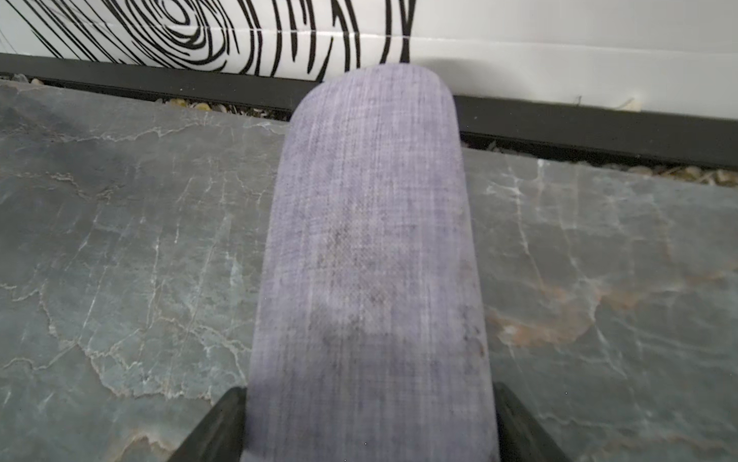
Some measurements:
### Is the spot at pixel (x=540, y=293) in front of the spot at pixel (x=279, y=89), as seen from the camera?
Yes.

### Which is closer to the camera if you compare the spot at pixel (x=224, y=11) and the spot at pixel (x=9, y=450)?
The spot at pixel (x=9, y=450).

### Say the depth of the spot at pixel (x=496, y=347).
Roughly 10.8cm.

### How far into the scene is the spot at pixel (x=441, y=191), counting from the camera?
Roughly 9.9cm.

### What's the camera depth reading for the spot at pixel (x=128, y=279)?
Roughly 14.8cm.

